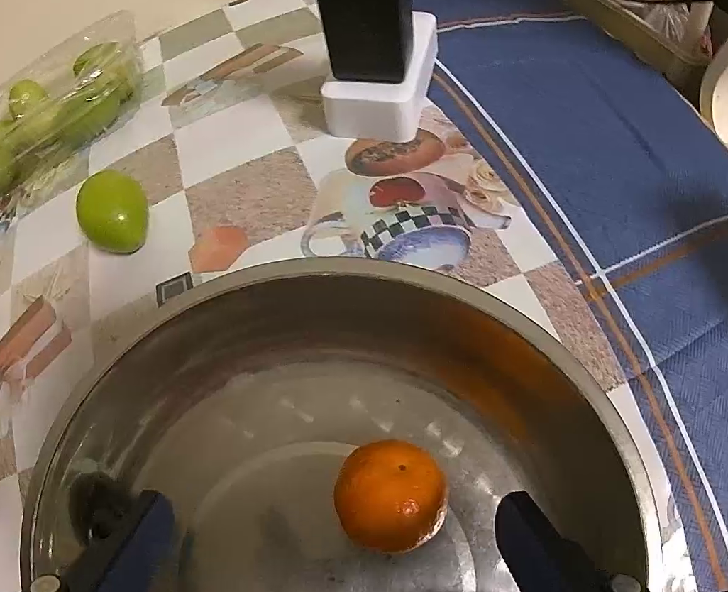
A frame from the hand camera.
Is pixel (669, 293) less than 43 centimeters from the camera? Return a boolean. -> true
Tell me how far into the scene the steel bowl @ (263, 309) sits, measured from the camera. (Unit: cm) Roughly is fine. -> 16 centimeters
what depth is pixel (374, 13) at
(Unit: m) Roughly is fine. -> 0.17 meters
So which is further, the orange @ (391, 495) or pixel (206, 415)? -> pixel (206, 415)
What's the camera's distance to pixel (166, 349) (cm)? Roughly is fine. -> 15 centimeters
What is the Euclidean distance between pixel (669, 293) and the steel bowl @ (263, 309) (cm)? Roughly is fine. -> 19 centimeters
